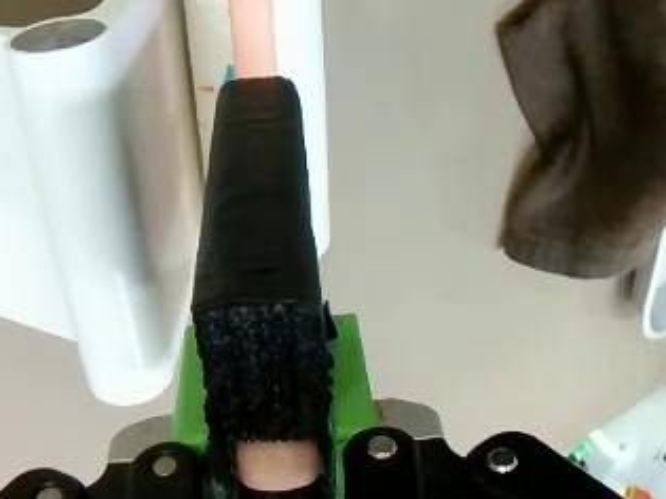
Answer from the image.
- Does the white cylinder at pixel (68, 70) measure under 1 cm across?
a) Yes
b) No
- b
- Tell me which way the white cylinder at pixel (68, 70) should move sideways to be centred in the frame.
a) right
b) left
- a
